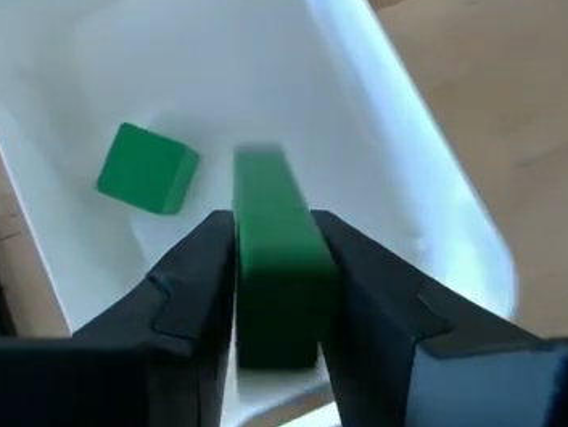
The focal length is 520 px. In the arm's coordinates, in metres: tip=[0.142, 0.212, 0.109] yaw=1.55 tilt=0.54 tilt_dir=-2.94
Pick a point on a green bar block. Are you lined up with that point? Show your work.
Green bar block: at (275, 231)
Where the gripper would land: (277, 237)
Gap right in the image ≈ 0.001 m
Gap up in the image ≈ 0.001 m
Image right, in the arm's axes = (cos(yaw), sin(yaw)) = (cos(1.55), sin(1.55)) = (0.021, 1.000)
Image up, in the arm's axes = (-sin(yaw), cos(yaw)) = (-1.000, 0.021)
Move = gap right × image right + gap up × image up = 0.001 × (0.021, 1.000) + 0.001 × (-1.000, 0.021) = (-0.001, 0.001) m
New position = tip + move = (0.142, 0.212) + (-0.001, 0.001) = (0.141, 0.213) m
Distance to move = √((-0.001)² + 0.001²) = 0.001 m
Lined up (within 0.02 m)? 0.001 < 0.02, so yes
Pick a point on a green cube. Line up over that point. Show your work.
Green cube: at (148, 166)
Where the gripper would land: (277, 237)
Gap right in the image ≈ -0.057 m
Gap up in the image ≈ 0.029 m
Image right, in the arm's axes = (cos(yaw), sin(yaw)) = (cos(1.55), sin(1.55)) = (0.021, 1.000)
Image up, in the arm's axes = (-sin(yaw), cos(yaw)) = (-1.000, 0.021)
Move = gap right × image right + gap up × image up = -0.057 × (0.021, 1.000) + 0.029 × (-1.000, 0.021) = (-0.030, -0.056) m
New position = tip + move = (0.142, 0.212) + (-0.030, -0.056) = (0.112, 0.156) m
Distance to move = √((-0.030)² + (-0.056)²) = 0.064 m
Lined up already (within 0.02 m)? 0.064 ≥ 0.02, so no
